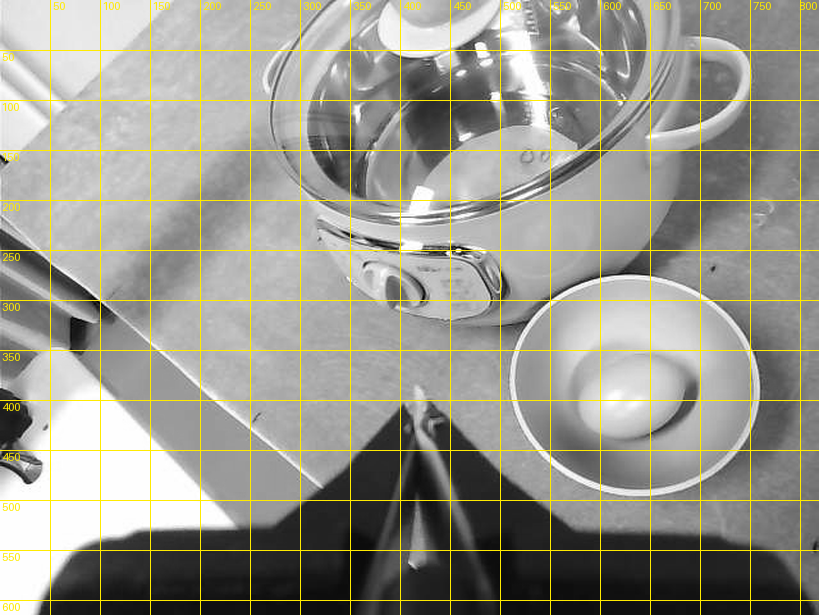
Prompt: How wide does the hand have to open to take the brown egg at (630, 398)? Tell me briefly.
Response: Somewhere near 4.3cm.

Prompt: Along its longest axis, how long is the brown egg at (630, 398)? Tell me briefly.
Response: 6.1cm or so.

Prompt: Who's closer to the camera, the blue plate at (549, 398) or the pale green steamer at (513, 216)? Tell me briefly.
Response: I'd say the pale green steamer.

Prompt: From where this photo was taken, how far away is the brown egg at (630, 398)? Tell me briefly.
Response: About 31.2cm from the camera.

